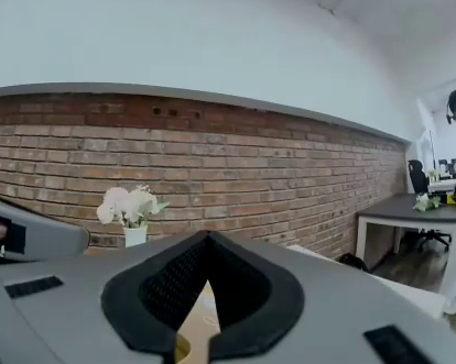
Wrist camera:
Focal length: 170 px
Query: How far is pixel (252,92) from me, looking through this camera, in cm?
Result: 70.7 centimetres
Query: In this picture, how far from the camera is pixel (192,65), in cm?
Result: 59.8 centimetres
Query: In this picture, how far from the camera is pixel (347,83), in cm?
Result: 104.1 centimetres
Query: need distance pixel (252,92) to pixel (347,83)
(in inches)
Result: 38.0 inches
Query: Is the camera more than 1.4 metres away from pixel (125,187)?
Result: no
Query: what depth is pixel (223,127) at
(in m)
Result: 0.805 metres
